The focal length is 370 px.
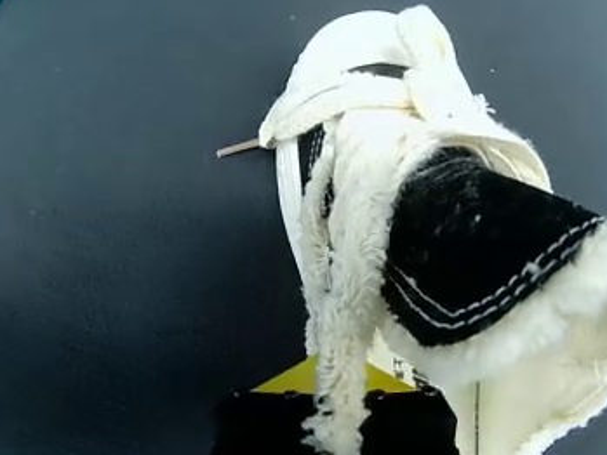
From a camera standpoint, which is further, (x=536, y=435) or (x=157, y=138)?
(x=157, y=138)

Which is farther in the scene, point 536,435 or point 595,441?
point 595,441

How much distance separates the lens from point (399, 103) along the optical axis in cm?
9.8

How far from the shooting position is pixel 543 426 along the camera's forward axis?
0.086 meters

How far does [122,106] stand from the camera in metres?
0.171

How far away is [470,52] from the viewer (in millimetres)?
200

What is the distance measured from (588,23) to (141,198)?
0.401 m

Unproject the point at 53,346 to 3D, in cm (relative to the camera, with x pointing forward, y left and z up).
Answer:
(14.6, 12.6, -5.9)

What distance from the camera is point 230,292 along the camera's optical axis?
0.161 meters

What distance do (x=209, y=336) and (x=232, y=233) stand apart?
0.048 m

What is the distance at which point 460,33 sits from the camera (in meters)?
0.203

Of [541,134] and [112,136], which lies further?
[541,134]

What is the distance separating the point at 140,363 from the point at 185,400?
2.7cm

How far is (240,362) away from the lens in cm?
15.5

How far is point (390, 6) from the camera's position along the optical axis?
20.1 centimetres

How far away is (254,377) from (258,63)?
157 millimetres

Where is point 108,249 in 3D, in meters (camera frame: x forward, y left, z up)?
(0.158, 0.093, -0.010)
